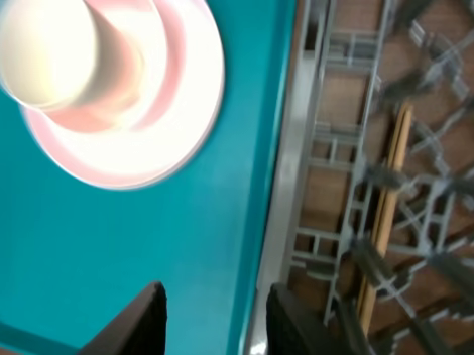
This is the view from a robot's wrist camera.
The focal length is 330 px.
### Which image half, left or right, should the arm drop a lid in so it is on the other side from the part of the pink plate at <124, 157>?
right

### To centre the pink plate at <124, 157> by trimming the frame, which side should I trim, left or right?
right

